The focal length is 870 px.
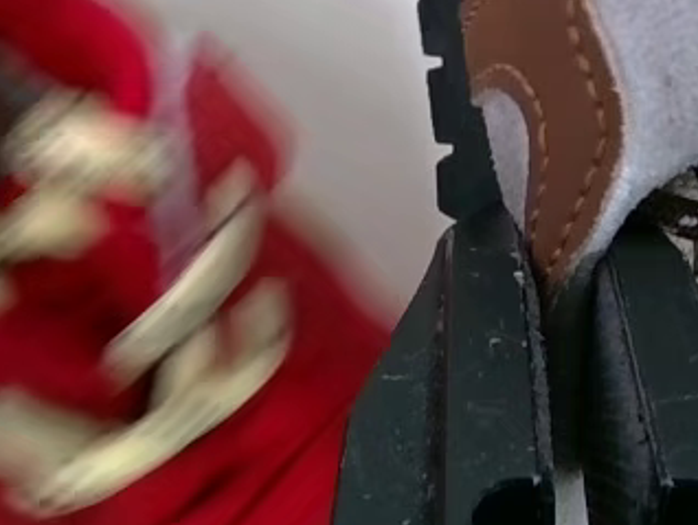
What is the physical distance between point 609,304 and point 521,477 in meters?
0.019

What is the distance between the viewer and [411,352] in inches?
2.77

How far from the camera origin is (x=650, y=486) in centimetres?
6.0

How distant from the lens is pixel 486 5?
84 millimetres

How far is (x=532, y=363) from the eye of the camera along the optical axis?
0.066m

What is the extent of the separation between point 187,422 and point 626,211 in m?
0.065

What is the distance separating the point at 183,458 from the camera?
0.120 m

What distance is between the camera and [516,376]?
6.5 cm

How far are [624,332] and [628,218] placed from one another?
0.015 metres

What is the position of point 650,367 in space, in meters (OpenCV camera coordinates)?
(0.023, 0.008, 0.065)

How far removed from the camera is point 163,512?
120 mm

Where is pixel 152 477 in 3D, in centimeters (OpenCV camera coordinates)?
(-2.5, 2.7, 12.0)

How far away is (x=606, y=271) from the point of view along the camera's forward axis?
0.074m

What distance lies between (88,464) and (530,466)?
0.236ft

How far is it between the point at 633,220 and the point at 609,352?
0.59 inches

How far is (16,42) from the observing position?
133 mm

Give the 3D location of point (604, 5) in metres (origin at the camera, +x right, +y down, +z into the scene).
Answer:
(0.023, -0.023, 0.074)
